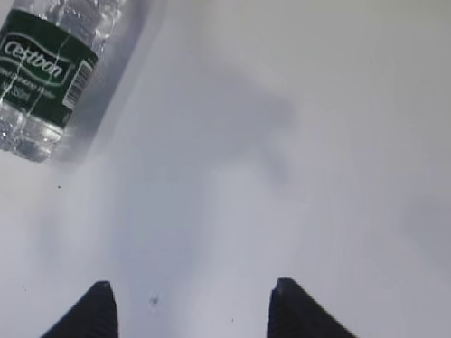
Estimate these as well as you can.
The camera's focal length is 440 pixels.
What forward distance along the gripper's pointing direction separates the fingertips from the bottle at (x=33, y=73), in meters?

0.176 m

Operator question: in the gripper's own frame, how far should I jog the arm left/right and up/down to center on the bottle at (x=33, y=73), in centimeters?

left 8.9 cm / up 3.2 cm

